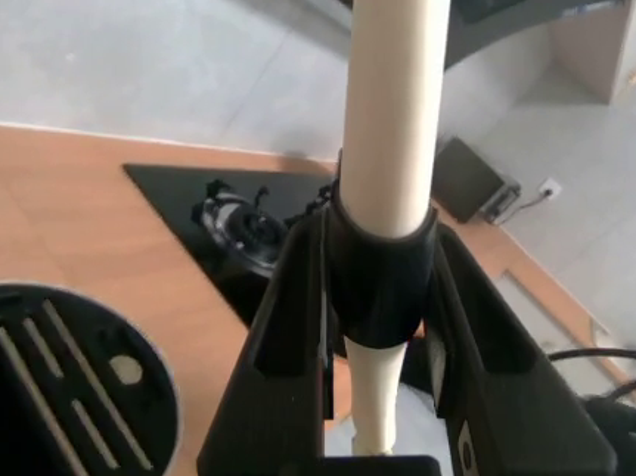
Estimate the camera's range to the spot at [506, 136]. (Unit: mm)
1980 mm or so.
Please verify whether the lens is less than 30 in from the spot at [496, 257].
Nope.
